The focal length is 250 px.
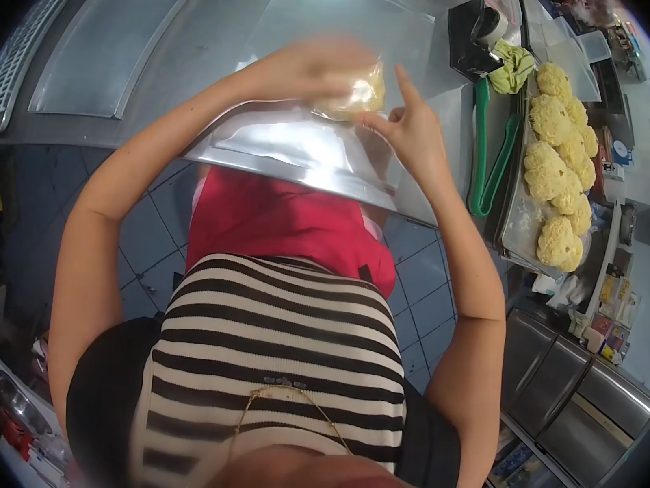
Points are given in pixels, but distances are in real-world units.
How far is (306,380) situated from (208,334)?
0.279ft

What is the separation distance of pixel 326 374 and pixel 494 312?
0.219 meters

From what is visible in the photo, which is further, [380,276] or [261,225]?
[380,276]

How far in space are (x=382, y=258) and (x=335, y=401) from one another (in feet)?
1.058

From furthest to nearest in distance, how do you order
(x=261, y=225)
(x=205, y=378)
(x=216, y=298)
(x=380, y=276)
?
1. (x=380, y=276)
2. (x=261, y=225)
3. (x=216, y=298)
4. (x=205, y=378)

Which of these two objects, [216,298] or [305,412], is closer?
[305,412]

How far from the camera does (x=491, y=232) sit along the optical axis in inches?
15.36

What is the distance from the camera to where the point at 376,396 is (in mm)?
173

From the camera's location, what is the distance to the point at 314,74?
20.4 cm

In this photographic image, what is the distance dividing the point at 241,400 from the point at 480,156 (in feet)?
1.438

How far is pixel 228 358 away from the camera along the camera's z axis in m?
0.163

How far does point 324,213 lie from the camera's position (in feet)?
1.463

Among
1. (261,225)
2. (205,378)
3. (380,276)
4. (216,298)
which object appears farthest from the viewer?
(380,276)

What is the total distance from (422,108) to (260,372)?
0.912ft

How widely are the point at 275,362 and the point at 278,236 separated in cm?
23.2

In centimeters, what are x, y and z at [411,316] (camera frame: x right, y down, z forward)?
(52.1, 43.3, 139.4)

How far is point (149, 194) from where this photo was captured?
93.0cm

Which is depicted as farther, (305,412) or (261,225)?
(261,225)

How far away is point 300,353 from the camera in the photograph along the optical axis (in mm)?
186

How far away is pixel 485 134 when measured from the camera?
1.036 feet

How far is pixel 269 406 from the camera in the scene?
144mm

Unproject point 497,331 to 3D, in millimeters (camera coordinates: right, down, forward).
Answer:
(212, 106, 239)

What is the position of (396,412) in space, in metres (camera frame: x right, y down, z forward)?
(0.059, 0.138, 0.165)
